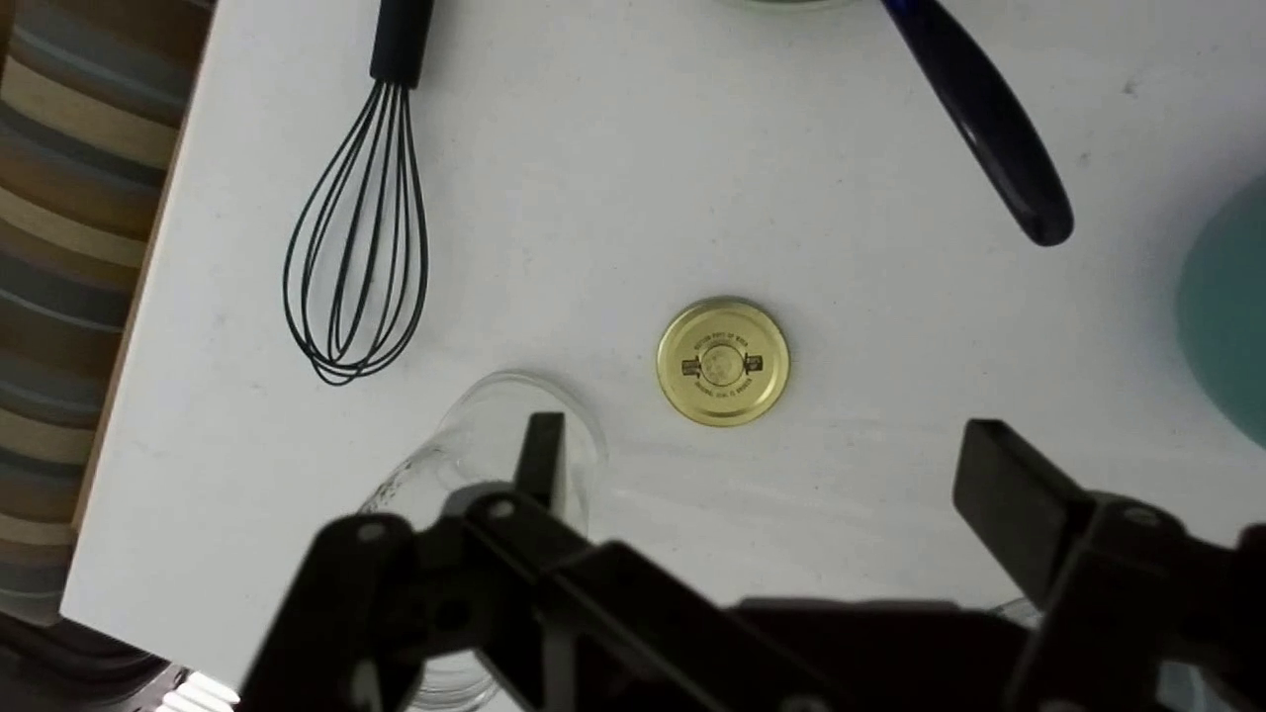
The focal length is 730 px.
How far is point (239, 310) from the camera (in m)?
0.39
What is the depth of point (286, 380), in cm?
39.4
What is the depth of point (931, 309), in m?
0.36
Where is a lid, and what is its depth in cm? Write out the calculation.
Position in the image: (722, 363)
Endpoints: (657, 362), (789, 362)
Size in pixels = 789 − 657 = 132 px
True size ≈ 6.6 cm
Depth = focal length × true size ÷ size in pixels = 730 × 6.6 ÷ 132 = 36.5 cm
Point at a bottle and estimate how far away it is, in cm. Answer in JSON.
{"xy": [485, 426], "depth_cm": 36.1}
